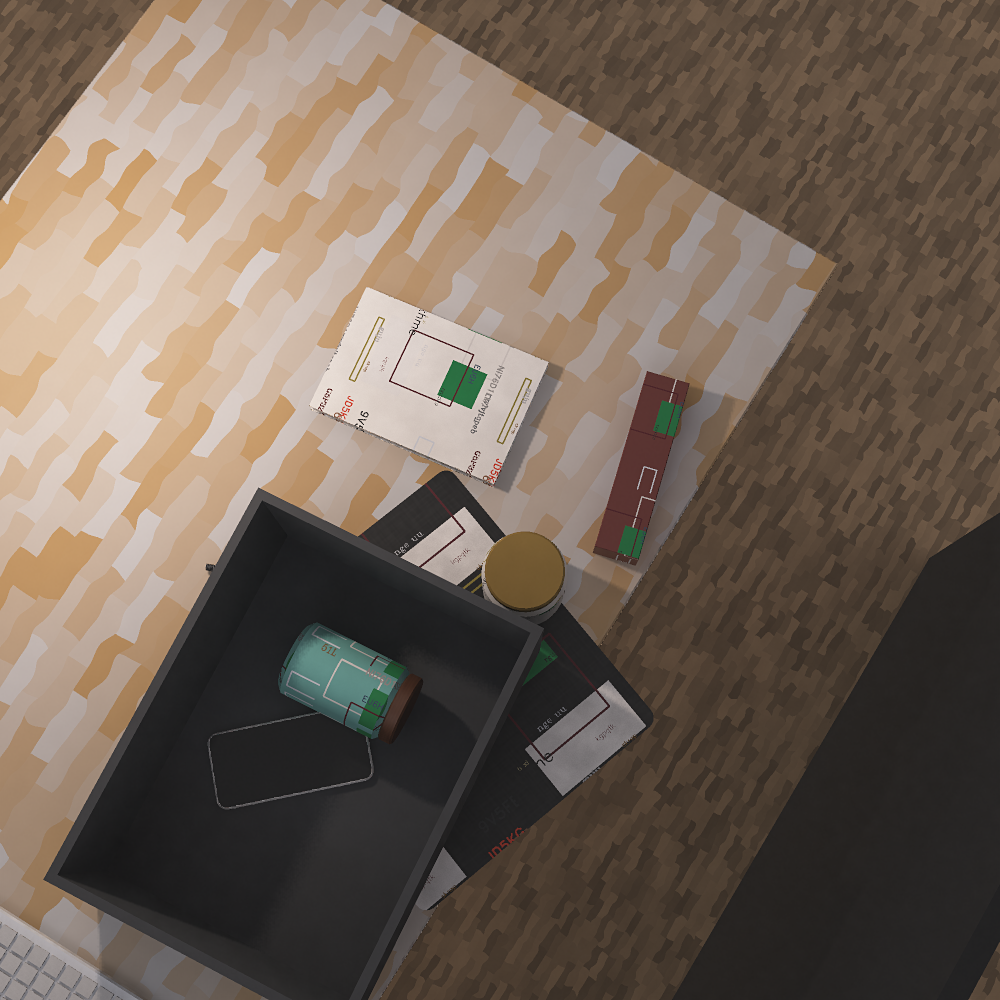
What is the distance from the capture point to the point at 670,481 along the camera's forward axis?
155.5 cm

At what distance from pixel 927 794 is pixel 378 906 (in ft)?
1.85

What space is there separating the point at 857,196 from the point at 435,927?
137.5cm

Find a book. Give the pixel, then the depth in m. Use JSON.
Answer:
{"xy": [429, 386], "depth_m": 1.562}

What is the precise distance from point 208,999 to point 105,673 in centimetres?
34.2

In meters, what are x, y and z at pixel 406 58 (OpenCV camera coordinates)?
(-0.106, -0.503, 1.666)

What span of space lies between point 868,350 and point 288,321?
1.16 metres

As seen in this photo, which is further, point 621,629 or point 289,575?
point 621,629

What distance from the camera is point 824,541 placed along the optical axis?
2.33 metres

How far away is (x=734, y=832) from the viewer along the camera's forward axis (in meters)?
2.23

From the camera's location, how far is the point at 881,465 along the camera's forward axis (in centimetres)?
236.0

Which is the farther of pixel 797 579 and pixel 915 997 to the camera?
pixel 797 579

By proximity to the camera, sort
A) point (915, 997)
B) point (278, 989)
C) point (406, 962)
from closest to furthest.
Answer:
1. point (915, 997)
2. point (278, 989)
3. point (406, 962)

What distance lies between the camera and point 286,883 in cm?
146.1

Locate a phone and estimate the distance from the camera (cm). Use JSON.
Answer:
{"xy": [286, 759], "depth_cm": 148.0}

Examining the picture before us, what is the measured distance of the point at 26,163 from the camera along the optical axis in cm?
248.2

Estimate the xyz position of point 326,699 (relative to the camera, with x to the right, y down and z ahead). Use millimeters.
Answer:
(-169, 195, 1428)

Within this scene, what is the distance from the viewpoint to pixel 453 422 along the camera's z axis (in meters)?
1.55

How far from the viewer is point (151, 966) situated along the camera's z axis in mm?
1447
